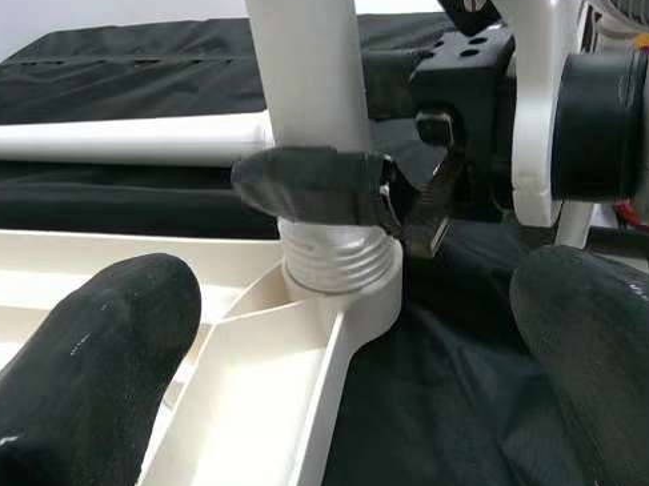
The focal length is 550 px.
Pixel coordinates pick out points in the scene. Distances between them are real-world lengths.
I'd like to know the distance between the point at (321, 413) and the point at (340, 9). About 13.4 centimeters
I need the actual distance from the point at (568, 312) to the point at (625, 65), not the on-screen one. About 10.0 centimeters
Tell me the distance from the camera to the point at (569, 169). About 15.5 centimeters
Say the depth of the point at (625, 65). About 14.9 centimeters
